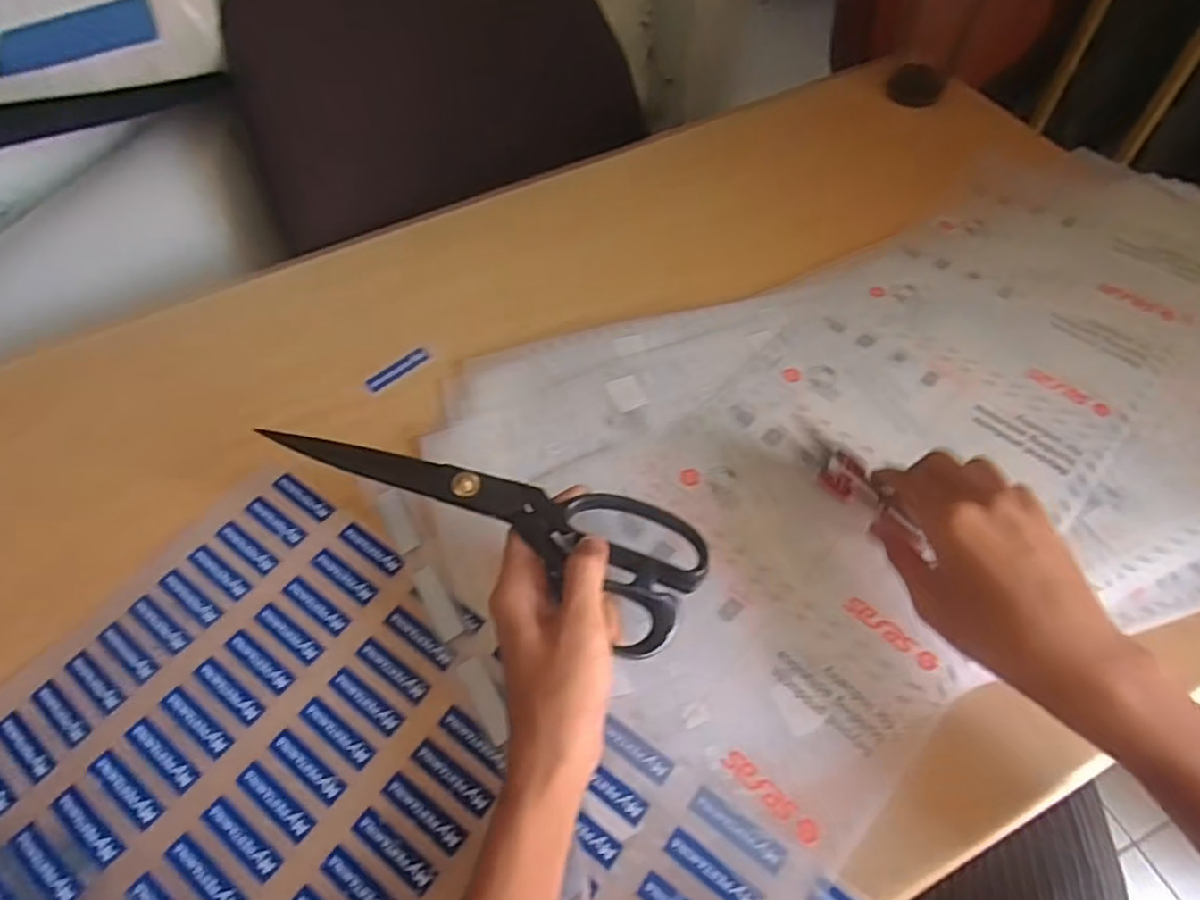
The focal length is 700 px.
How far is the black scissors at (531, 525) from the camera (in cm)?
37.0
